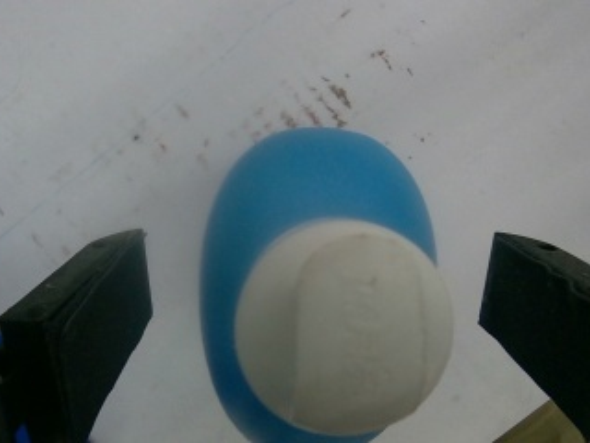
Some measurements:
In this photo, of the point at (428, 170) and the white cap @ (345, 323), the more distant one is the point at (428, 170).
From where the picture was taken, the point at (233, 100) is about 0.238 m away.
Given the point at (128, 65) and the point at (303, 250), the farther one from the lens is the point at (128, 65).
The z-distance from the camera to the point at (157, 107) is 0.235 m.
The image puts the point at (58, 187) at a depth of 0.234 m.
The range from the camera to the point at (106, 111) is 0.233 m.
